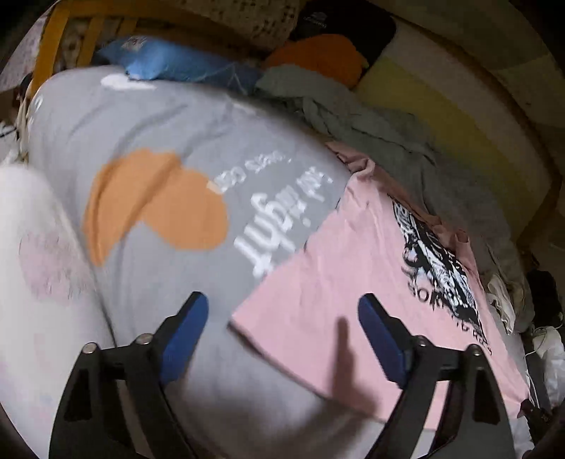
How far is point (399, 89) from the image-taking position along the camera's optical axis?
0.838 metres

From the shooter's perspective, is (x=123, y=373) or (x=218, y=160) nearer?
(x=123, y=373)

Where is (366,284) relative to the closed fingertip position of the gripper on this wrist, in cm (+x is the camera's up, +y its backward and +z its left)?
(-0.5, -3.5, -7.0)

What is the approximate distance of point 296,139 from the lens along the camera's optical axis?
0.385m

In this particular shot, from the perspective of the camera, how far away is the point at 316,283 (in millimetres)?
144

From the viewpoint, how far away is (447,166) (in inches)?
30.60

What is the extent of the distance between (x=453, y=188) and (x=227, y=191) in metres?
0.978

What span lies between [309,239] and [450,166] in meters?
1.055

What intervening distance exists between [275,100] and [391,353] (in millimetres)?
770

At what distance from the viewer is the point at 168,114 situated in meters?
0.215

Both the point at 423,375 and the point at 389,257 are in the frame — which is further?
the point at 389,257

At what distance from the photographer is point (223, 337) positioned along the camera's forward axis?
0.328 ft

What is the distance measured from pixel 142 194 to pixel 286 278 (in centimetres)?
11.8

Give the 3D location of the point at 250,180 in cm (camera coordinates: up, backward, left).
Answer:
(5.0, -19.0, 2.8)

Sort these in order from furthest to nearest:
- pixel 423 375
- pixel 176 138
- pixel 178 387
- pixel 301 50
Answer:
pixel 301 50, pixel 176 138, pixel 178 387, pixel 423 375

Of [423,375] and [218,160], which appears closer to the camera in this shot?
[423,375]

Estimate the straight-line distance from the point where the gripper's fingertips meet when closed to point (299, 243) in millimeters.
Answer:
46

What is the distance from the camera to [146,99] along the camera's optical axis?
223mm

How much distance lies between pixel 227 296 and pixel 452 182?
103.0 centimetres

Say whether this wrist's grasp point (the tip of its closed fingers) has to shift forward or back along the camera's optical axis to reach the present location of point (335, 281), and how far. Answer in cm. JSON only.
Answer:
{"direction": "forward", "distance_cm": 2.2}

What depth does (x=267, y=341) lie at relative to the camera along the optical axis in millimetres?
105

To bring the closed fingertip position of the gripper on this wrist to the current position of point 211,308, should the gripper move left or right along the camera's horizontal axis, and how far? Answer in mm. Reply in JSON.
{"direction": "left", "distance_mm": 37}

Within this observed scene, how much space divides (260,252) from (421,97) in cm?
126.2

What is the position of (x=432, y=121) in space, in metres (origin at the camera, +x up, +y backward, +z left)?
(0.618, -0.838, -0.812)

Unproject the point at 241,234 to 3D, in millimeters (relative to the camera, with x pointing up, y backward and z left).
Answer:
(1, -145, 27)

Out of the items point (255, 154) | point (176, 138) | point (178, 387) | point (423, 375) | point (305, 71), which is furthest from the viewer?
point (305, 71)

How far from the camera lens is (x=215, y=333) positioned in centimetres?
10.0
